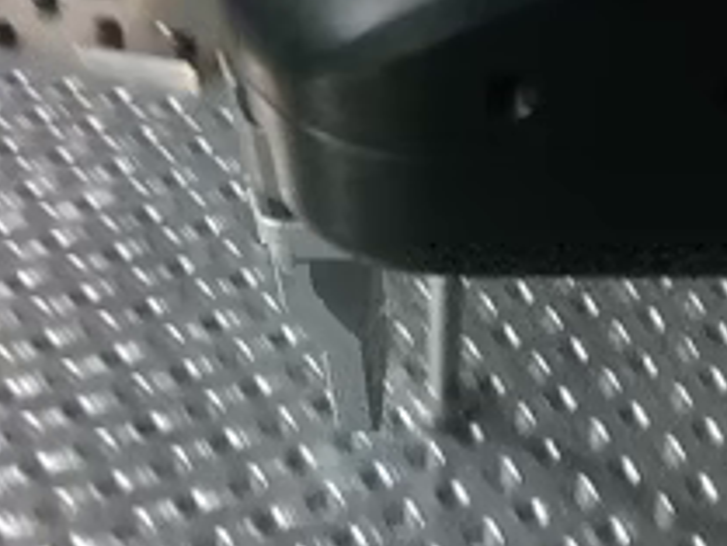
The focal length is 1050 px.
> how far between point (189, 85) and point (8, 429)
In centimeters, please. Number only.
16.9
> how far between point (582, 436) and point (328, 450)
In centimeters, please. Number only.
6.6
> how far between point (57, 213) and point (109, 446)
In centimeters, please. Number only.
10.2
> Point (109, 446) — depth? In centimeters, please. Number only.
27.5
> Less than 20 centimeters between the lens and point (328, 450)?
No
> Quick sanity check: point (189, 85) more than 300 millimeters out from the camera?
Yes
